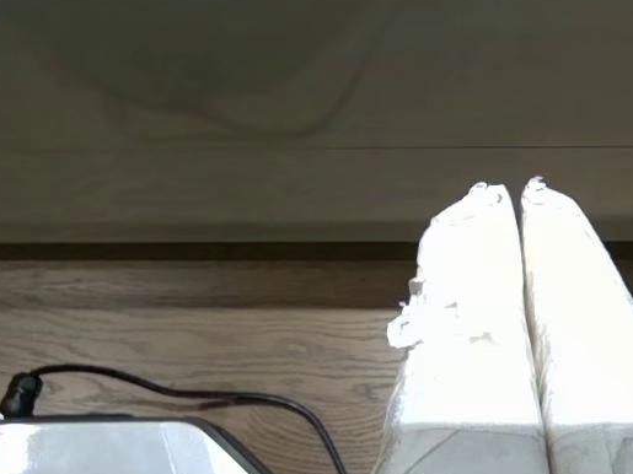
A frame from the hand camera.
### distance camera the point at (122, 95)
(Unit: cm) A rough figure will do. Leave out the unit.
55

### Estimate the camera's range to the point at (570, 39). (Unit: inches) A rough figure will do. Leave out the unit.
17

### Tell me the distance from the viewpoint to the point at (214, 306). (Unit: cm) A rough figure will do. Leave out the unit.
92

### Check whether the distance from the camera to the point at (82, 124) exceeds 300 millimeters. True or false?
True

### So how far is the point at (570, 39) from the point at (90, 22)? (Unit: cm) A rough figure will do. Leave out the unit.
26

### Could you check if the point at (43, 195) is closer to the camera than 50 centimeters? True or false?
False

